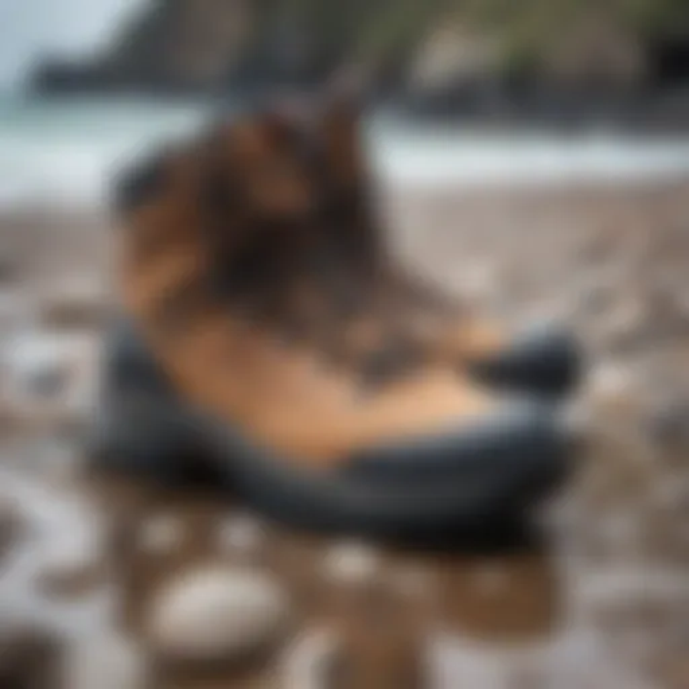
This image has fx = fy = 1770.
Which object lies further away from the lens, the pebble at (217, 615) or the boot heel at (141, 420)?
A. the boot heel B. the pebble
Answer:
A
what is distance of the black rubber sole at (298, 491) to the camera
A. 27.8 centimeters B. 52.4 centimeters C. 14.8 centimeters D. 98.6 centimeters
Answer:
D
how far is it the boot heel at (141, 420) to the boot toe cap at (482, 458)
A. 13.2 centimeters B. 21.7 centimeters
Answer:
B
What is the longest measurement of the boot toe cap at (482, 458)?
A. 12.2 centimeters B. 18.1 centimeters
Answer:
A
Compute the real length of the hiking boot at (295, 364).
A. 86.8 centimeters B. 16.6 centimeters C. 28.8 centimeters D. 50.0 centimeters
Answer:
C
